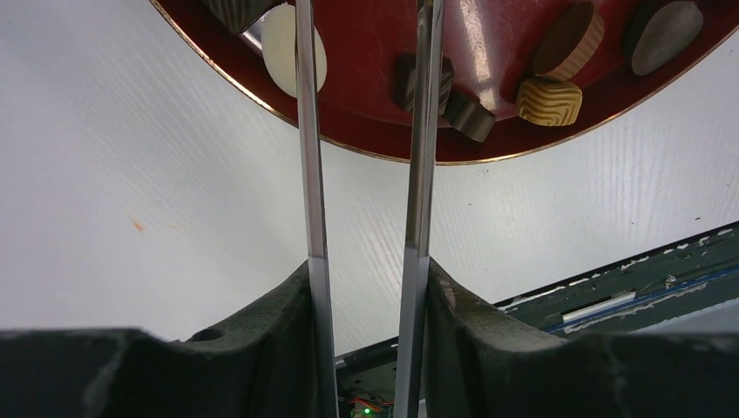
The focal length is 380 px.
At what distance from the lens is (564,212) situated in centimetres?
27.5

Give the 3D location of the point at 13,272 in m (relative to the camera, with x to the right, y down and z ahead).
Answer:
(-0.236, 0.040, 0.243)

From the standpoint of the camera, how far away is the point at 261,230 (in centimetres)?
24.9

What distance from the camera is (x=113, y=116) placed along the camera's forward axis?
19.1 centimetres

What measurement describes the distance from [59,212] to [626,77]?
12.98 inches

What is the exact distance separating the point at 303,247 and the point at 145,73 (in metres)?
0.138

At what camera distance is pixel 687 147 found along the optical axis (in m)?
0.252

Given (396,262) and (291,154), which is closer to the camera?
(291,154)

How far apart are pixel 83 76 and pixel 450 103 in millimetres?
180

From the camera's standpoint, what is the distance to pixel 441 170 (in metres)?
0.238

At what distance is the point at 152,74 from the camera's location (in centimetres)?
18.1

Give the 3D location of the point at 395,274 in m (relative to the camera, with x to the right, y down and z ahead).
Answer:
(0.015, 0.050, 0.292)

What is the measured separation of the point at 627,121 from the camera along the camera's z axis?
23.3 cm

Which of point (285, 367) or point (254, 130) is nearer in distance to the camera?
point (285, 367)

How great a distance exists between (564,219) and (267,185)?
0.700 feet

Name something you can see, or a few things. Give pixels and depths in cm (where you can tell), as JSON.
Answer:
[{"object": "red plate", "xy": [366, 78], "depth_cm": 19.3}, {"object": "dark chocolate", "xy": [445, 83]}]

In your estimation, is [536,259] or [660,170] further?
[536,259]

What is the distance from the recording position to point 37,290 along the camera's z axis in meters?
0.255
